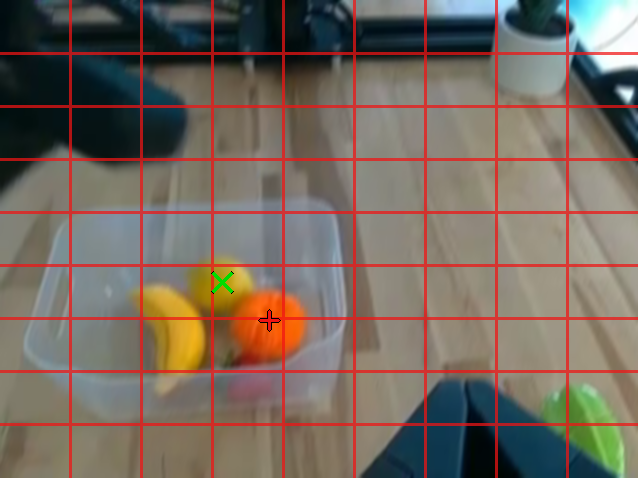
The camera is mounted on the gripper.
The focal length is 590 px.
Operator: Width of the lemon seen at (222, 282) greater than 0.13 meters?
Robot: nope
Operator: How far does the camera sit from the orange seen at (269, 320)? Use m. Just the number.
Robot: 0.429
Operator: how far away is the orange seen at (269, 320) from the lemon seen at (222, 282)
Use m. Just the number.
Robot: 0.053
